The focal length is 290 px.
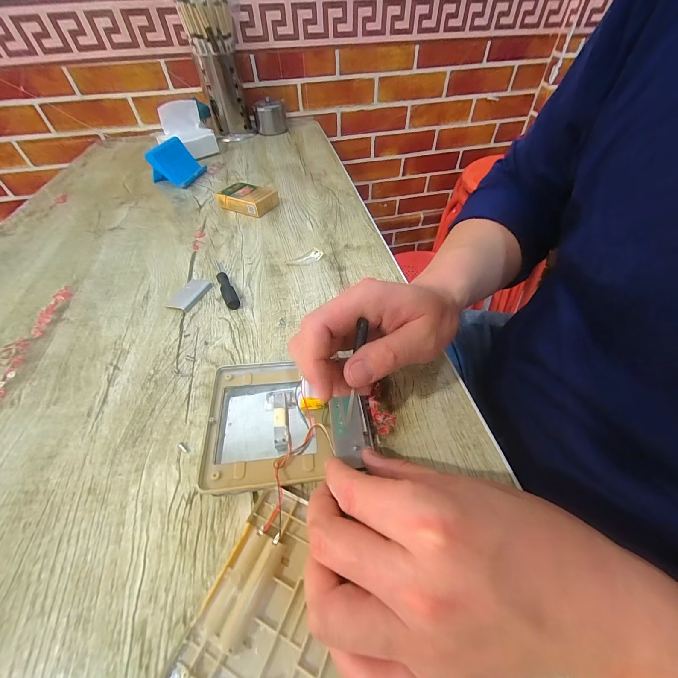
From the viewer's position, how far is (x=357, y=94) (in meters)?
0.846

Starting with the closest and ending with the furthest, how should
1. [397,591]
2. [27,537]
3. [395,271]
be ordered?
[397,591], [27,537], [395,271]

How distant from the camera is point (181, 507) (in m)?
0.206

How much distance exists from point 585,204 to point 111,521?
408 millimetres

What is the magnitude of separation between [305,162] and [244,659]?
71.5 cm

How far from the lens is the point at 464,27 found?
798mm

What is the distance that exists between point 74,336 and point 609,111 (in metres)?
0.495

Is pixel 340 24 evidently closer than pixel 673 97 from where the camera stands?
No

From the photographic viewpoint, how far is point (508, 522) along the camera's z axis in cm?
13.0

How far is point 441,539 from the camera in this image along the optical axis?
12.1 cm

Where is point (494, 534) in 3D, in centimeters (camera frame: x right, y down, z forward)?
(6.6, 8.3, 12.6)

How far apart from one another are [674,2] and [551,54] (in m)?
1.073

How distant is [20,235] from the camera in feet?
1.483

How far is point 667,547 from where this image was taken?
0.180m

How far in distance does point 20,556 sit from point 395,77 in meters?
1.159

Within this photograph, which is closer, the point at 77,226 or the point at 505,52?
the point at 77,226

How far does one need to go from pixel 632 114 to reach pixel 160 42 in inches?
36.87

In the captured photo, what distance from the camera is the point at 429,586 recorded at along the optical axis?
0.392ft

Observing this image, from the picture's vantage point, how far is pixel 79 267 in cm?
39.8

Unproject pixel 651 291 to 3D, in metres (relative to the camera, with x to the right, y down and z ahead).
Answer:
(0.198, -0.030, 0.186)

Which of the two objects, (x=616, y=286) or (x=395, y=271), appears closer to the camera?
(x=616, y=286)

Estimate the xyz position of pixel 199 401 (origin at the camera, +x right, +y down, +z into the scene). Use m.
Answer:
(-0.123, 0.055, 0.260)

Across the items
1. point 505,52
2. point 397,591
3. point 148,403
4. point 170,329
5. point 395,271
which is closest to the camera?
point 397,591
